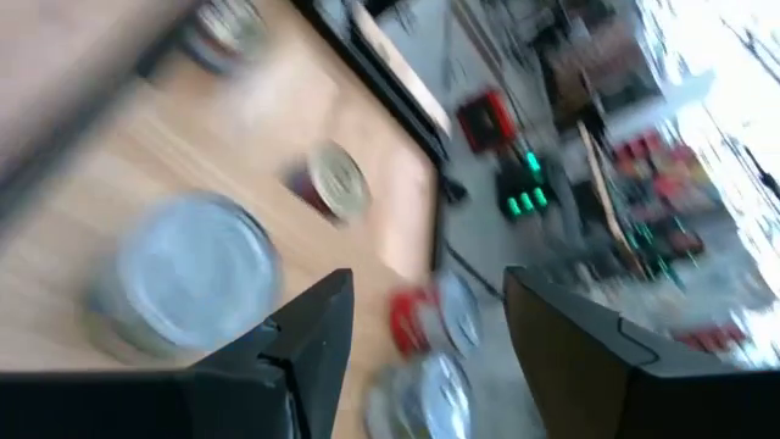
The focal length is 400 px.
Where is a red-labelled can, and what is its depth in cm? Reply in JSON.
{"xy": [434, 311], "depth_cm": 38.5}
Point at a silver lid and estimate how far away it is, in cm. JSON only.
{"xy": [199, 264], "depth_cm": 20.3}
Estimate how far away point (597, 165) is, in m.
3.14
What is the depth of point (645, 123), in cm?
361.0
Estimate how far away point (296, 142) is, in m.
0.46
